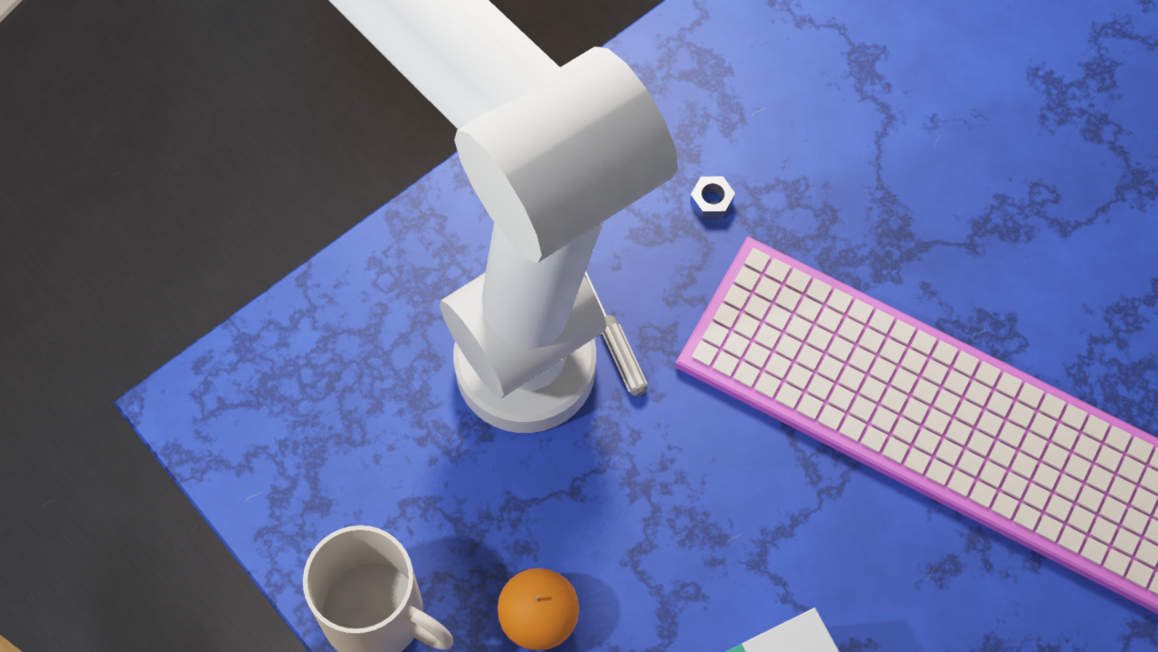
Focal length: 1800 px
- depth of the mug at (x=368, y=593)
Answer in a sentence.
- Relative to the camera, the mug at (x=368, y=593) sits at a depth of 1.40 m.
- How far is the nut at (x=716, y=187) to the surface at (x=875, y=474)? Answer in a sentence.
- The Euclidean distance from the nut at (x=716, y=187) to the surface at (x=875, y=474) measures 0.28 m.
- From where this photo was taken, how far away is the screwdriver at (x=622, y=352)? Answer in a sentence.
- The screwdriver at (x=622, y=352) appears at a camera distance of 1.47 m.
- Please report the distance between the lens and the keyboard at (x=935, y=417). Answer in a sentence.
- The keyboard at (x=935, y=417) has a depth from the camera of 1.45 m.
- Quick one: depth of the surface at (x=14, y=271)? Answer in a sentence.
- The surface at (x=14, y=271) has a depth from the camera of 2.36 m.
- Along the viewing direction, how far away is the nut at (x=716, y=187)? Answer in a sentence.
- From the look of it, the nut at (x=716, y=187) is 1.53 m from the camera.
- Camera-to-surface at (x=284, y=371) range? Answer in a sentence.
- The range from the camera to the surface at (x=284, y=371) is 1.48 m.
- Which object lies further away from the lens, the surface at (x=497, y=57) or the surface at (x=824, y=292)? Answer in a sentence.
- Comparing how far the surface at (x=497, y=57) and the surface at (x=824, y=292) are from the camera, the farther is the surface at (x=824, y=292).
